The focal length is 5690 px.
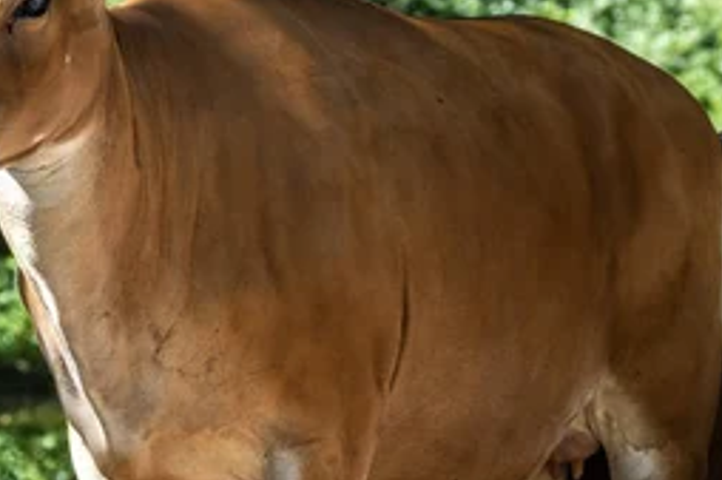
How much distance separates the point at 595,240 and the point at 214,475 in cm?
182

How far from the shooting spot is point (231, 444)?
12000 millimetres

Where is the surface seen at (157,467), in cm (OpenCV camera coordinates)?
(-43, 48, 1201)

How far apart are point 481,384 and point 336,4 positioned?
1016 millimetres

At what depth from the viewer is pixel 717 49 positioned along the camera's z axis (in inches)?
1796

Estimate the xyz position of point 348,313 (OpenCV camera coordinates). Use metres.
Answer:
(-0.03, 0.16, 12.09)

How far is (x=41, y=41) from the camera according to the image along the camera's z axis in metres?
11.2

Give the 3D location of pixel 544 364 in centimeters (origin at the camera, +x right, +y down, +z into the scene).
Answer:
(43, 29, 1328)

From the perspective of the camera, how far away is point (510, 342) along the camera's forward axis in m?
13.1

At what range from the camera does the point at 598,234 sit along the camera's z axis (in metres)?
13.7

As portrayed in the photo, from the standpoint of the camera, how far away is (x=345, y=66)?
42.1 feet

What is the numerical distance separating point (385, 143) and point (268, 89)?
34 centimetres

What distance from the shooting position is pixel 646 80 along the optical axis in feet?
47.4

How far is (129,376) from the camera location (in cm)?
1186

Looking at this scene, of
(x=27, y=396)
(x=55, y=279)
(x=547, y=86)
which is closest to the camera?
(x=55, y=279)

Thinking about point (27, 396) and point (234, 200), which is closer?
point (234, 200)

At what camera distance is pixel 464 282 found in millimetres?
12847

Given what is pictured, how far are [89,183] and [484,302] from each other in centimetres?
159

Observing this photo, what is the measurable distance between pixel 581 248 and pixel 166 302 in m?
1.95

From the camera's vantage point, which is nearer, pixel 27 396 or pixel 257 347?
pixel 257 347

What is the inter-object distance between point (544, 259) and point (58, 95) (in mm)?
2259

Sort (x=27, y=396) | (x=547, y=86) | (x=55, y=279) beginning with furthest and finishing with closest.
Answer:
1. (x=27, y=396)
2. (x=547, y=86)
3. (x=55, y=279)

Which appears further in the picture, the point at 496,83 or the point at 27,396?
the point at 27,396
